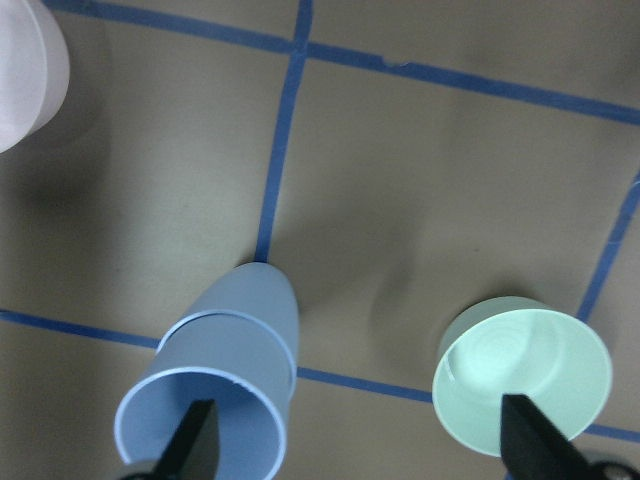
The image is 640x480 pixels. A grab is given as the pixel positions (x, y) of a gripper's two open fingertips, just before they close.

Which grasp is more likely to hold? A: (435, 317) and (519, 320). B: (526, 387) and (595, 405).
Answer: B

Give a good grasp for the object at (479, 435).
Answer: [[421, 403], [464, 382]]

